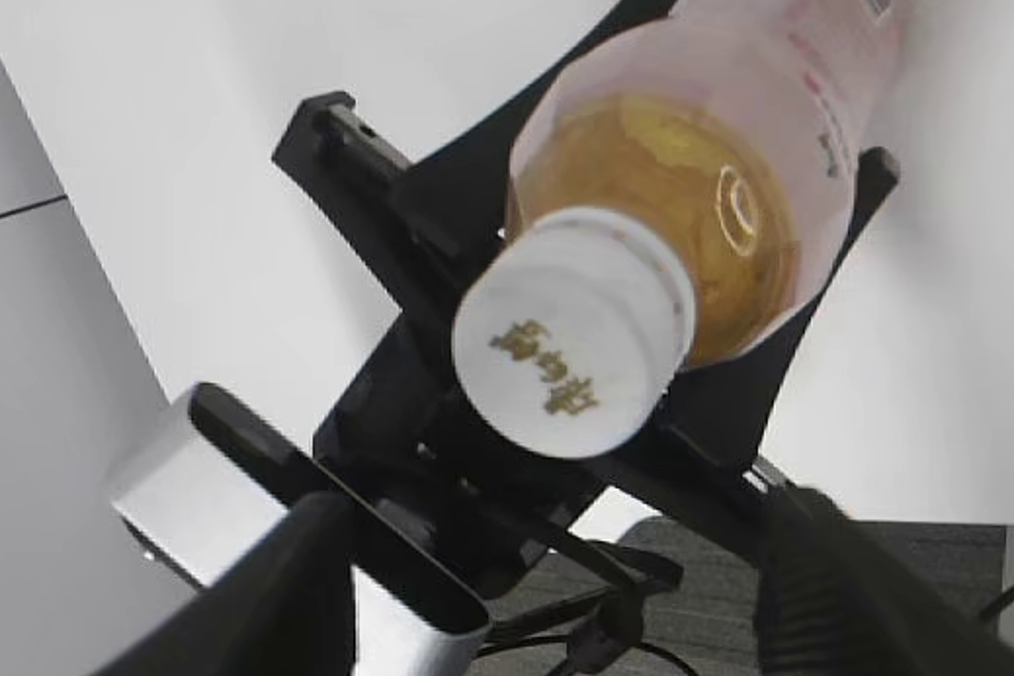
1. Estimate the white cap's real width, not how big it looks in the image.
roughly 39 mm
